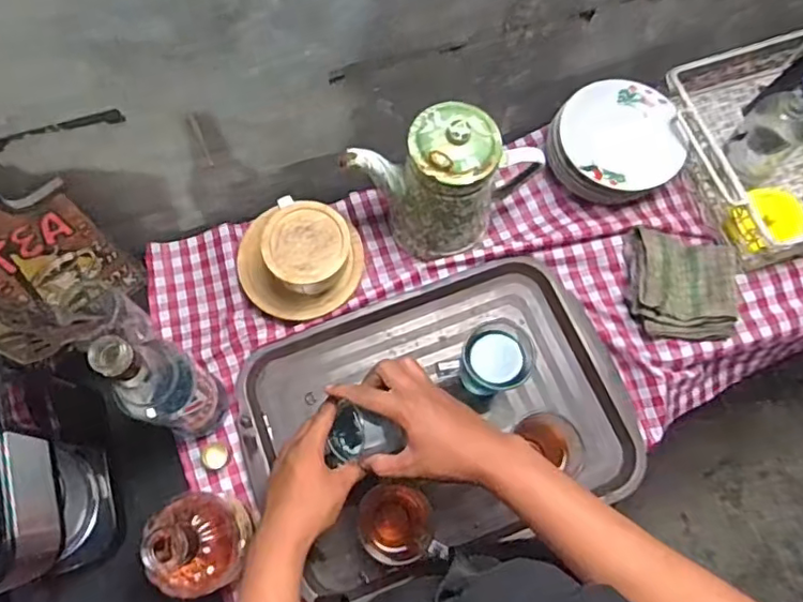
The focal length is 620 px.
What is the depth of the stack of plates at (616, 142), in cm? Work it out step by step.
Edge pixels: (545, 150), (687, 150)
Physical size: about 18.0 cm
Size in the image = 687 - 545 = 142 px
Distance = focal length * physical size / size in the image = 620 * 18.0 / 142 = 78.6 cm
